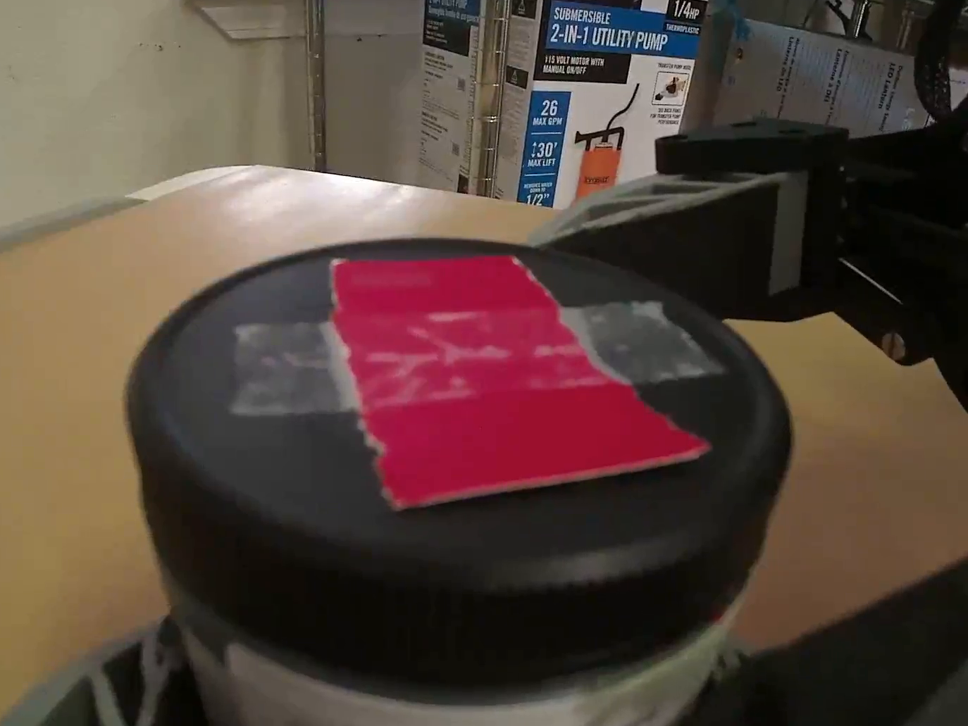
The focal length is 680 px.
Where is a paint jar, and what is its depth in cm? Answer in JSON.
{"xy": [447, 696], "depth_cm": 6.0}
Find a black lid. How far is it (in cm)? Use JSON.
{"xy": [272, 521], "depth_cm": 5.6}
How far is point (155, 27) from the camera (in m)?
0.798
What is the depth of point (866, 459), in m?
0.209
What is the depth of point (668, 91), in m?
0.676
